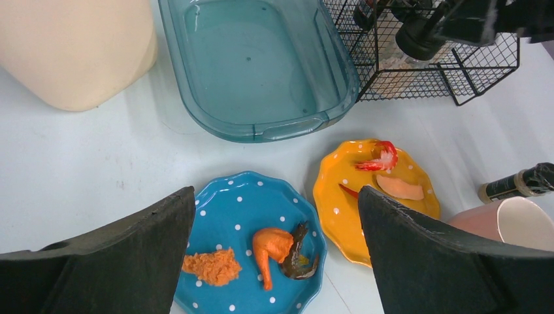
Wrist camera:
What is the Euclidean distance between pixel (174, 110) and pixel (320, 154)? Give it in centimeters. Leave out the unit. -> 23.3
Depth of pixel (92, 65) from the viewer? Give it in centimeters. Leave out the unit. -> 34.2
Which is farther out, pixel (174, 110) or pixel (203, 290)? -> pixel (174, 110)
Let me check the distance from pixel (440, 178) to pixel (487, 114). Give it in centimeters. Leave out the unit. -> 19.9
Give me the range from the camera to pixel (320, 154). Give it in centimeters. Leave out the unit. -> 44.2
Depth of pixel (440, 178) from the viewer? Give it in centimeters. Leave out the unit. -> 46.8
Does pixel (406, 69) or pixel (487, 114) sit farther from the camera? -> pixel (487, 114)
